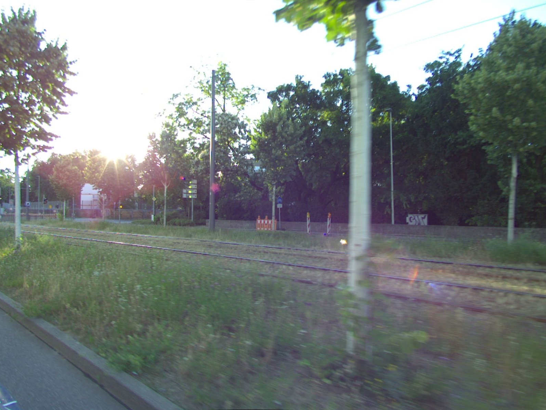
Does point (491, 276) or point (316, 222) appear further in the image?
point (316, 222)

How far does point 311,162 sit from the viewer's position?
26.7m

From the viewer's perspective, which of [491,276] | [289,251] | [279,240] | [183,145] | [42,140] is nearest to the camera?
[491,276]

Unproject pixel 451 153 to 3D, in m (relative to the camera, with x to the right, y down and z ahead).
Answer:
(11.43, -3.21, 22.66)

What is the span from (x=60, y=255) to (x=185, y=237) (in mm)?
8504

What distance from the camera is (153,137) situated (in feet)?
77.0

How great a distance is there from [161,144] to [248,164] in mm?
13594

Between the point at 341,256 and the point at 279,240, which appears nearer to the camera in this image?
the point at 341,256

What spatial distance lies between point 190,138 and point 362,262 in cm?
4466

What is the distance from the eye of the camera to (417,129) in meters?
24.3

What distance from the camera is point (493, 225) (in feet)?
70.2

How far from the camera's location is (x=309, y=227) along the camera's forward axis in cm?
2886

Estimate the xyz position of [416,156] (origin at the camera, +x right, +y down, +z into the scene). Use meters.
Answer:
(10.65, -3.51, 26.09)

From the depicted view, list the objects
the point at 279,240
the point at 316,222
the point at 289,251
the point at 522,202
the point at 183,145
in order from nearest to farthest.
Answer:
the point at 289,251 → the point at 279,240 → the point at 522,202 → the point at 183,145 → the point at 316,222

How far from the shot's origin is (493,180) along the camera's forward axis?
2186 centimetres

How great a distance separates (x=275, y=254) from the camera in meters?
10.5

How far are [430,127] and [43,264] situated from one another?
77.5 feet

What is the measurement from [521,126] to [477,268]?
4791mm

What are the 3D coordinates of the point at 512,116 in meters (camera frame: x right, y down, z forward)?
(7.11, -2.55, 10.59)

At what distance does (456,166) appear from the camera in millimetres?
22496

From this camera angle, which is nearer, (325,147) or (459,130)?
(459,130)

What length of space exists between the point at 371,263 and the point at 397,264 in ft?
2.12

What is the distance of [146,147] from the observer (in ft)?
77.4
